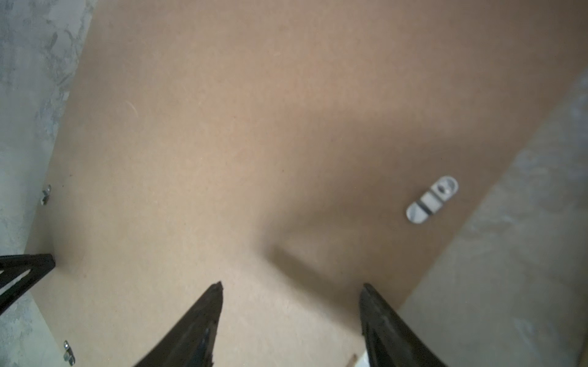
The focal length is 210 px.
The depth at the brown backing board at <260, 127> is 4.8 in.
With the gripper as reference, the brown backing board at <260, 127> sits to the left.
